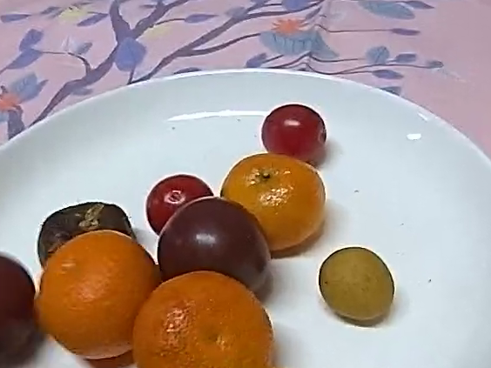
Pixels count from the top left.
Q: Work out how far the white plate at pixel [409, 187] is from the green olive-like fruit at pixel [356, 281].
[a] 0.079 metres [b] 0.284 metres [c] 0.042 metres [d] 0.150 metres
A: a
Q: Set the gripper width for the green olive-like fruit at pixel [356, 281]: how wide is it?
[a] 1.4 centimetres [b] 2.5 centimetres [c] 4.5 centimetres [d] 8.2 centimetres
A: b
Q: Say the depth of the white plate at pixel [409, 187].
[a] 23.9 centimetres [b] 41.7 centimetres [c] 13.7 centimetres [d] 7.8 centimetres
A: a
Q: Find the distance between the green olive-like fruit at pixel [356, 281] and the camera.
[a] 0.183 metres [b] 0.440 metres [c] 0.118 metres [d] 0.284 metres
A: a
